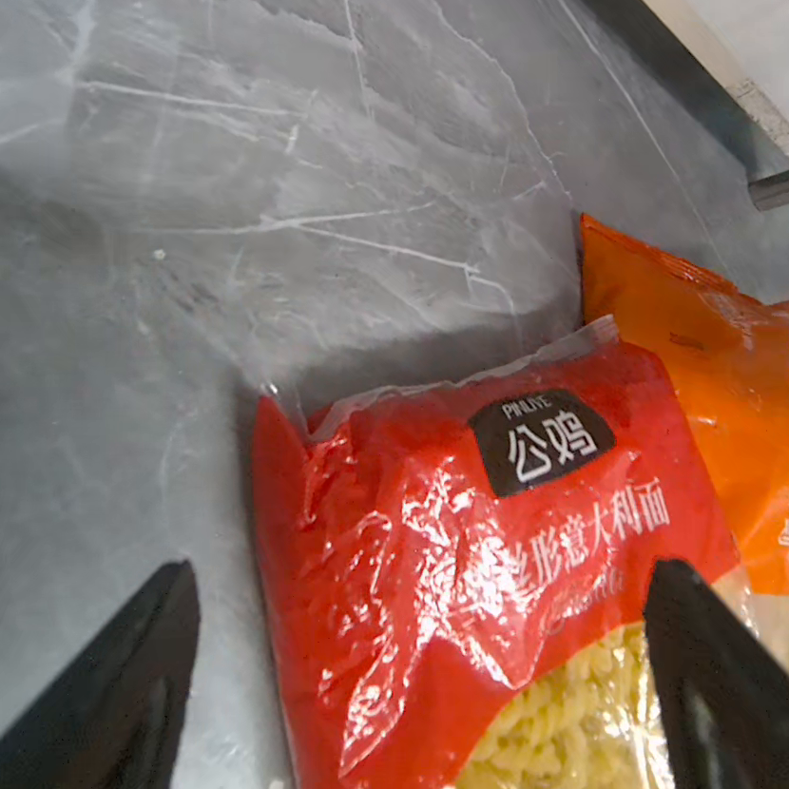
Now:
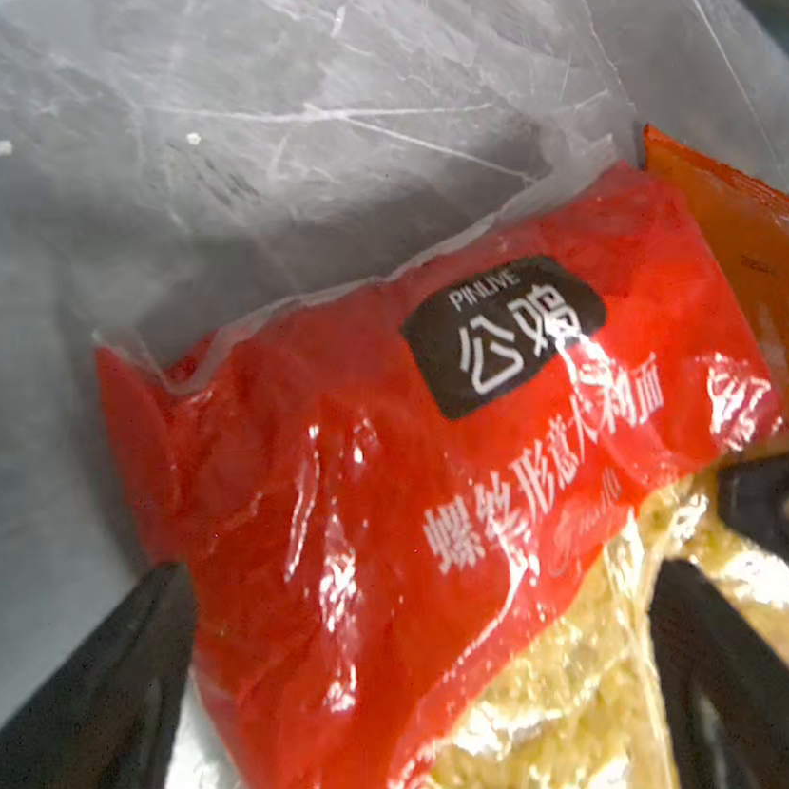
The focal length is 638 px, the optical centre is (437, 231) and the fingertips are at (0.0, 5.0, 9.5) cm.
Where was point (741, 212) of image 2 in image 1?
[669, 293]
